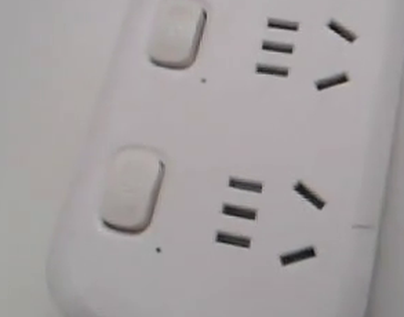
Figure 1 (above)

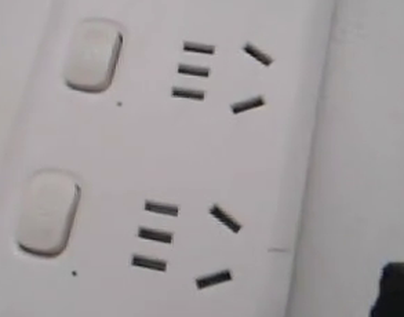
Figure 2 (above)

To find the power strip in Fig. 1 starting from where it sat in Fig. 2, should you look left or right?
right
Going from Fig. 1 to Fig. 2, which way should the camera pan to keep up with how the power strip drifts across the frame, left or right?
left
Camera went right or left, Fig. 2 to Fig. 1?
left
